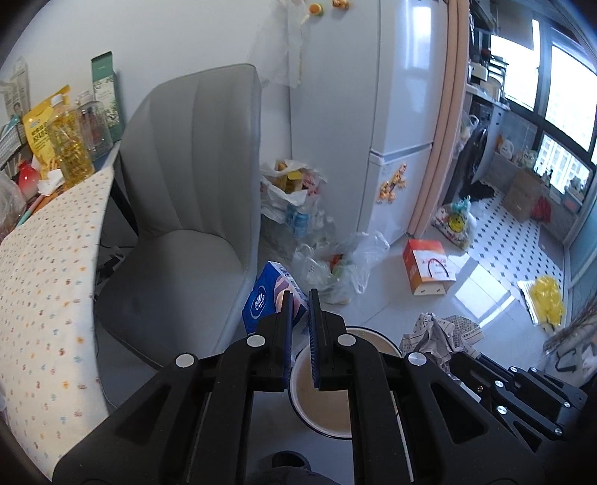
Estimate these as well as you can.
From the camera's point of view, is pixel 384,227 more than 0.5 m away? yes
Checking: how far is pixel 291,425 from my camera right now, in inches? around 23.2 in
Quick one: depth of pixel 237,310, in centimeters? around 47.5 cm
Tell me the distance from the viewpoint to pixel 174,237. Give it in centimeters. around 62.6 cm
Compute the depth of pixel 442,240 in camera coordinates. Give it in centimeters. around 121.1 cm
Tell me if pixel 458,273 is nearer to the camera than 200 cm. yes
